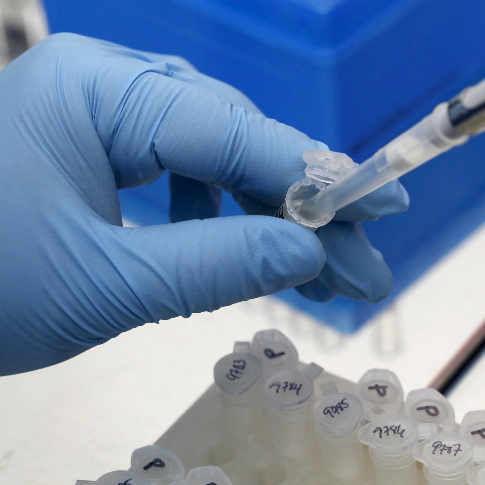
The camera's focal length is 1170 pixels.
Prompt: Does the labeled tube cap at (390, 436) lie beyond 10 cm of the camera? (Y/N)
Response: Y

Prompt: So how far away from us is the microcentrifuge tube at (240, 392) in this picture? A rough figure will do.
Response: 29 cm

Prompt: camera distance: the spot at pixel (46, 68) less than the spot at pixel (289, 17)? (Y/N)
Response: Y

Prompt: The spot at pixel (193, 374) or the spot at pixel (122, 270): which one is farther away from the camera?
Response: the spot at pixel (193, 374)

